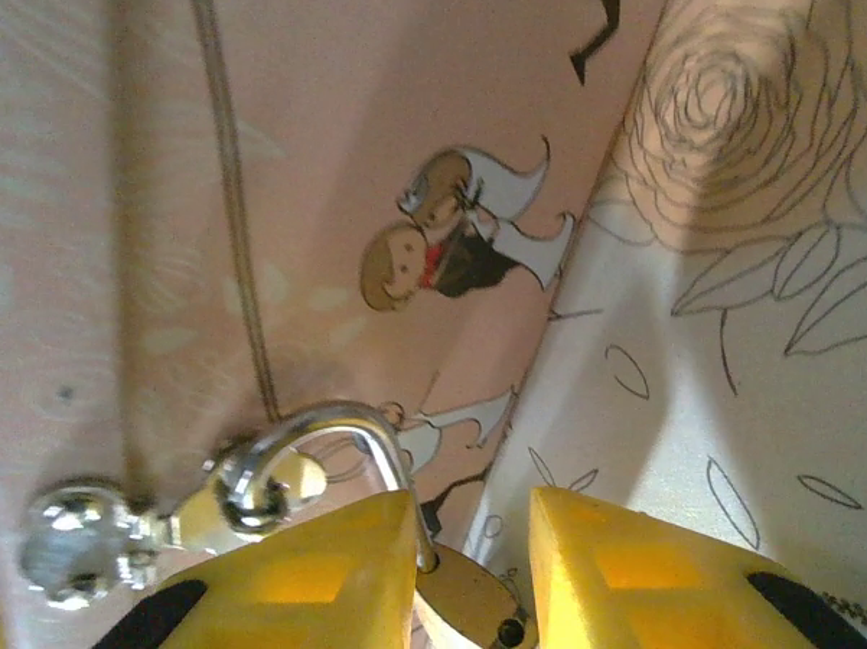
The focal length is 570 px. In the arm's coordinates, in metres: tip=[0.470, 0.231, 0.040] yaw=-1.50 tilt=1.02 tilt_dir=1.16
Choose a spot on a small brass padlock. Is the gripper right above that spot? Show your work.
Small brass padlock: pixel (469, 603)
Going straight down, the gripper lands at: (571, 487)
Gap right in the image ≈ -0.009 m
Gap up in the image ≈ -0.021 m
Image right, in the arm's axes = (cos(yaw), sin(yaw)) = (cos(-1.50), sin(-1.50)) = (0.071, -0.997)
Image up, in the arm's axes = (-sin(yaw), cos(yaw)) = (0.997, 0.071)
Move = gap right · image right + gap up · image up = -0.009 · (0.071, -0.997) + (-0.021) · (0.997, 0.071) = (-0.022, 0.007) m
New position = tip + move = (0.470, 0.231) + (-0.022, 0.007) = (0.448, 0.238) m
Distance to move = √((-0.022)² + 0.007²) = 0.023 m
Lined up (within 0.02 m)? 0.023 ≥ 0.02, so no
